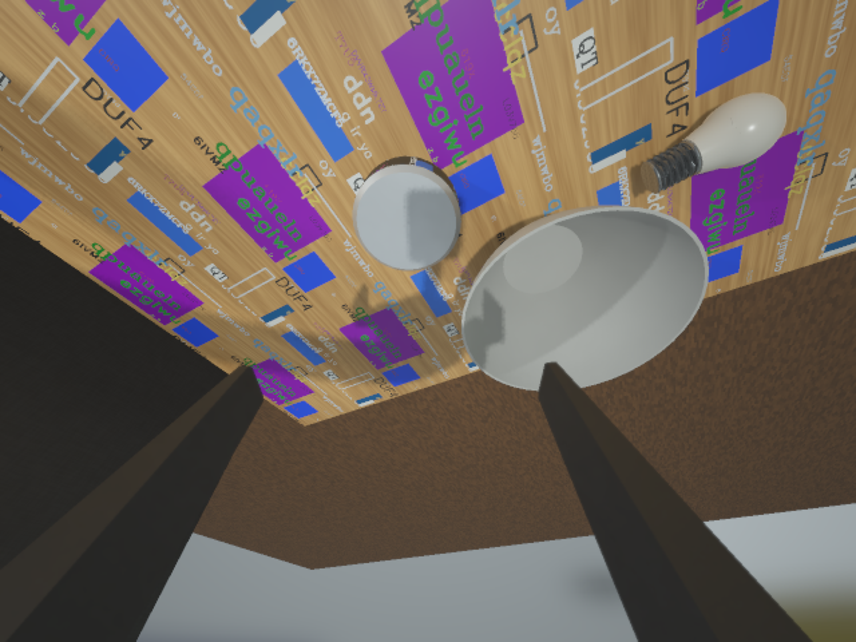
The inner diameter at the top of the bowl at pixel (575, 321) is 162 mm.
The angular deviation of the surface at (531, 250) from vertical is 90 deg.
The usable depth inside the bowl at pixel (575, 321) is 88 mm.
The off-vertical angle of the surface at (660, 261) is 26 deg.
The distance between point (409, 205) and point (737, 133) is 213 mm.
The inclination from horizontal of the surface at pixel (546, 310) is 58 deg.
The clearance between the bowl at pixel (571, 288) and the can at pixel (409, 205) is 31 mm.
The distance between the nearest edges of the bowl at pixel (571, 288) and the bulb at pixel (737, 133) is 33 mm.
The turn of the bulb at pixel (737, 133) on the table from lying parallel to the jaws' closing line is 32 deg.
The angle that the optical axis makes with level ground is 50 deg.
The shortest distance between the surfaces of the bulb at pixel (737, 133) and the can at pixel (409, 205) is 136 mm.
